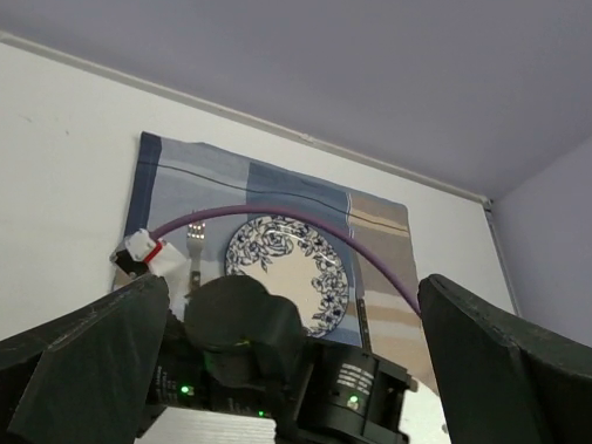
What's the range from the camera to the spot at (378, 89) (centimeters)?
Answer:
85.5 cm
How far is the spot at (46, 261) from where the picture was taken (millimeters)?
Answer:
577 mm
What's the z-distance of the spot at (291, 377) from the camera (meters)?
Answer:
0.307 m
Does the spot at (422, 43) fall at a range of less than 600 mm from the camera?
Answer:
Nope
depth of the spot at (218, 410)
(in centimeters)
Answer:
34.3 cm
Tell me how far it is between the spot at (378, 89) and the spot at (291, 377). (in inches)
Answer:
26.4 in
